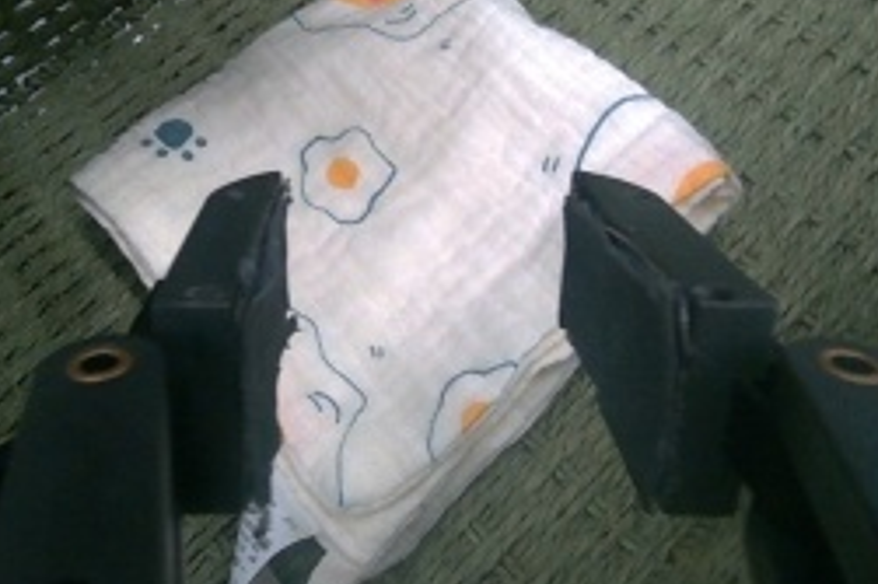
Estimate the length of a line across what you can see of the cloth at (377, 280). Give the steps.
Physical size ≈ 13.0 cm
Edges: (191, 95), (525, 428)
Size in the image = √((525 − 191)² + (428 − 95)²) = 472 px
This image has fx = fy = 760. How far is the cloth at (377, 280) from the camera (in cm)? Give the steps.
Depth = focal length × physical size ÷ size in the image = 760 × 13.0 ÷ 472 = 20.9 cm
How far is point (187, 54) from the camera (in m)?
0.28
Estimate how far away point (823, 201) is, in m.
0.21
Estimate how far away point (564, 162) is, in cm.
20.5
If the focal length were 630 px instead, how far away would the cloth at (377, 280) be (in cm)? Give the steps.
Depth = focal length × physical size ÷ size in the image = 630 × 13.0 ÷ 472 = 17.4 cm
